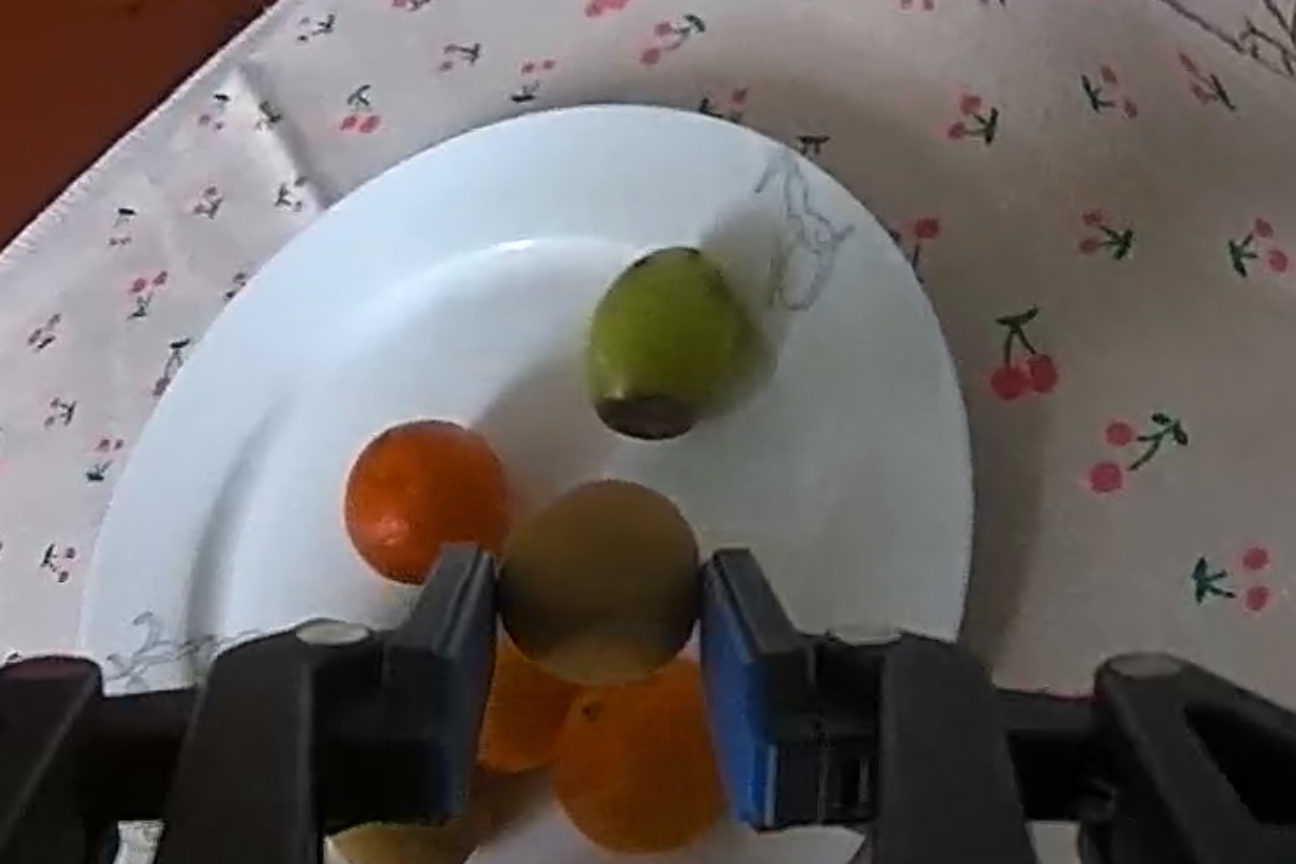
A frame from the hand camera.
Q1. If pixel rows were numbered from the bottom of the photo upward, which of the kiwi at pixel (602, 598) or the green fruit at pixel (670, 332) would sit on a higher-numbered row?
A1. the green fruit

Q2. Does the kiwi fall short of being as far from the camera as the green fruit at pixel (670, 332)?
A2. yes

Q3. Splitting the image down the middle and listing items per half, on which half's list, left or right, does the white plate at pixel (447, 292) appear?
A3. left

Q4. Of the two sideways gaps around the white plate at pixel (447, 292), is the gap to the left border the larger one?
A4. no

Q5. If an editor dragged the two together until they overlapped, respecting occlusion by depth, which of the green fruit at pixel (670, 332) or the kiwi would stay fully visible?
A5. the kiwi

